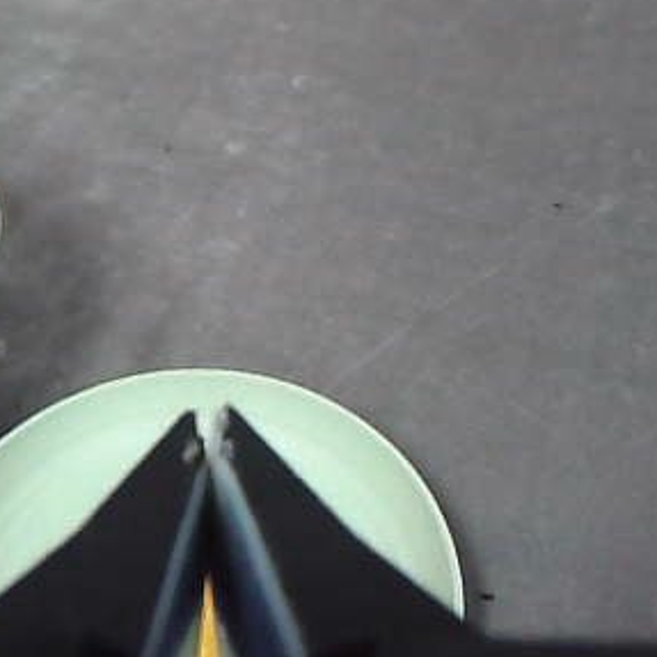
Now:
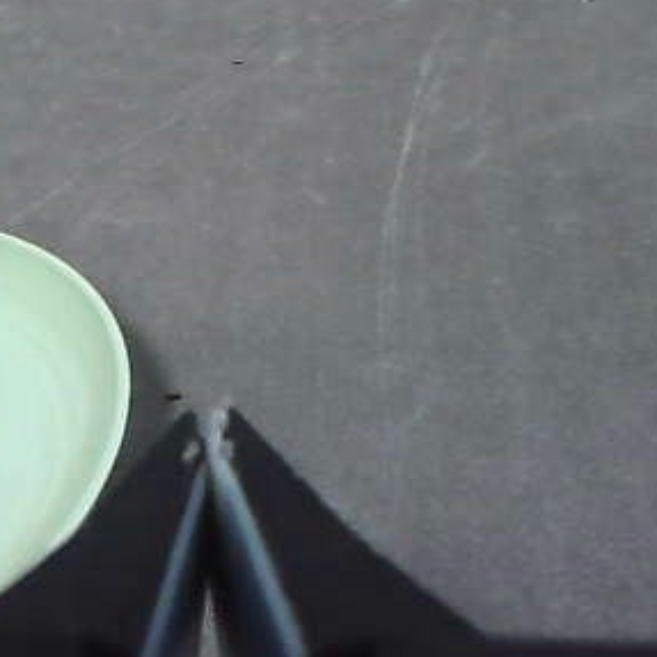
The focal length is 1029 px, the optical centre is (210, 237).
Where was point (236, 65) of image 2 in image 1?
[558, 209]
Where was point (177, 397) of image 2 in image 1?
[490, 597]
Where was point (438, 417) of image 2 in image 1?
out of view
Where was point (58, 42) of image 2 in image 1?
[391, 151]
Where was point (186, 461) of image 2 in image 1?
on the gripper
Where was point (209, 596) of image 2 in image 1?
on the gripper
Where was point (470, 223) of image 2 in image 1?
out of view
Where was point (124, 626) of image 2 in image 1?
on the gripper
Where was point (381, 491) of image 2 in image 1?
out of view
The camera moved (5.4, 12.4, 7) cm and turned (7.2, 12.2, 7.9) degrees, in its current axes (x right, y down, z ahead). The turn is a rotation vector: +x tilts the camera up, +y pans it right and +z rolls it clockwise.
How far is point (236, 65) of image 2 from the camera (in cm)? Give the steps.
In image 1: (558, 209)
Lens distortion: small
Corrected for the turn = (558, 209) rotated by (-7.2, -12.2, -7.9) degrees = (330, 306)
Parallax in y = 306 - 65 = 241 px
Pixels from centre = 306 - 237 = 69 px
Depth = (focal length · move down - pixels from centre · move ahead) / parallax = (1029 · 12.4 - 69 · 7) / 241 = (12759.6 - 483) / 241 = 12276.6 / 241 = 50.9 cm
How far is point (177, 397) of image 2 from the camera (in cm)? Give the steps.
In image 1: (490, 597)
Lens distortion: small
Corrected for the turn = (490, 597) rotated by (-7.2, -12.2, -7.9) degrees = (329, 703)
Parallax in y = 703 - 397 = 306 px
Pixels from centre = 703 - 237 = 466 px
Depth = (focal length · move down - pixels from centre · move ahead) / parallax = (1029 · 12.4 - 466 · 7) / 306 = (12759.6 - 3262) / 306 = 9497.6 / 306 = 31.0 cm
